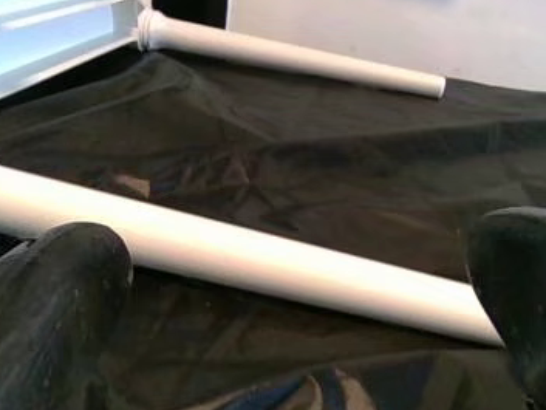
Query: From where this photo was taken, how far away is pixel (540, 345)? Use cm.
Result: 8.4 centimetres
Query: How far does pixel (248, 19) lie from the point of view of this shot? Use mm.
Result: 929 millimetres
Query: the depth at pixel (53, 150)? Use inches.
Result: 16.9 inches
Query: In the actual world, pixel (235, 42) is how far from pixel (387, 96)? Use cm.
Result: 19.2 centimetres
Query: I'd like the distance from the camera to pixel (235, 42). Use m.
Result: 0.748 metres
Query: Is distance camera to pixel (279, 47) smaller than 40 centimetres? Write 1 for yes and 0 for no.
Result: 0
